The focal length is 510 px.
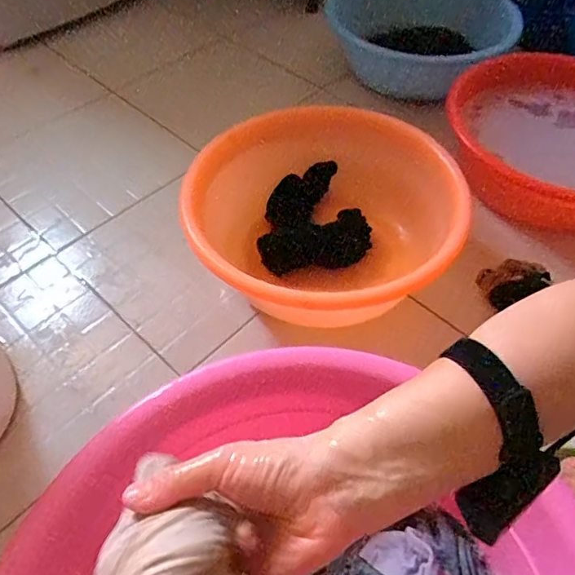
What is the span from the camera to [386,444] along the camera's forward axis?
286mm

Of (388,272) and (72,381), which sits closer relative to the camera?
(72,381)

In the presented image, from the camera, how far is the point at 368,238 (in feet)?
2.477

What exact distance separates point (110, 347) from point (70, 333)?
0.206 ft

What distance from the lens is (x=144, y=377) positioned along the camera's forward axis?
65.6cm

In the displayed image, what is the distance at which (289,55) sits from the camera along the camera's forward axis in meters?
1.026

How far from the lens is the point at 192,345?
67.7 cm

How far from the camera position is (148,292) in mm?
721

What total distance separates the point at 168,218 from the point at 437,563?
0.563 meters

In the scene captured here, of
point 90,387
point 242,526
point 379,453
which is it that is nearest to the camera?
point 379,453

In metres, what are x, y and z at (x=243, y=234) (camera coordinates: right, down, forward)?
(-0.063, -0.077, 0.731)

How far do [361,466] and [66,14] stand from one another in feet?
3.732

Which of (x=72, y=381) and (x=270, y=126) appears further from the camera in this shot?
(x=270, y=126)

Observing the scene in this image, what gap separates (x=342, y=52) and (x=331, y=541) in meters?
0.868

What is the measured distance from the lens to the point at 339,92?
40.86 inches

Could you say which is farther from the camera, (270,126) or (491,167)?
(270,126)

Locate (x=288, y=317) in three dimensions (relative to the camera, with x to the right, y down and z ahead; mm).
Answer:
(2, 39, 670)

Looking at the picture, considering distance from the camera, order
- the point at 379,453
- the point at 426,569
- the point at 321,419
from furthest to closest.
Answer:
the point at 321,419, the point at 426,569, the point at 379,453

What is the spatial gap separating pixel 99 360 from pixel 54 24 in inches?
31.54

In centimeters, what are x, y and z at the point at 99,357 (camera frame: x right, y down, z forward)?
(-24.6, 9.1, 67.9)

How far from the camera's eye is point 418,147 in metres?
0.706

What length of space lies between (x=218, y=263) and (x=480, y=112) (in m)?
0.605

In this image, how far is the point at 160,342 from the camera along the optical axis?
2.238 feet
